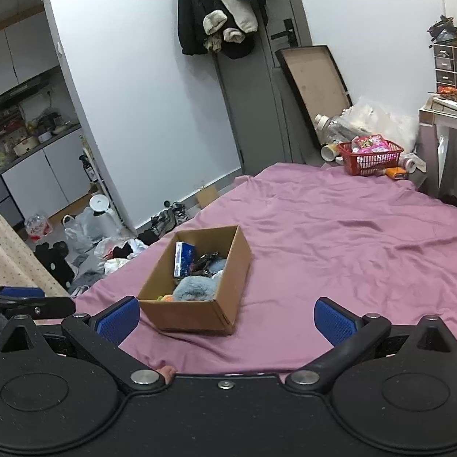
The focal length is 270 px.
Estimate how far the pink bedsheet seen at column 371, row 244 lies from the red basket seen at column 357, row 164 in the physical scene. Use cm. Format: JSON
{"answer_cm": 36.9}
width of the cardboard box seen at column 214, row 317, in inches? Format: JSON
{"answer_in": 7.1}
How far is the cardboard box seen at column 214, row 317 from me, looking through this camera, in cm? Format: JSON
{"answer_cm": 41.8}
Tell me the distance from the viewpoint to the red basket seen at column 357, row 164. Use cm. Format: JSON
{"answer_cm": 75.8}
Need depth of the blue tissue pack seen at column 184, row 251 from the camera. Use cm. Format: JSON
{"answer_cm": 57.0}
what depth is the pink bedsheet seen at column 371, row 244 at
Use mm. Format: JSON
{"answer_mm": 498}
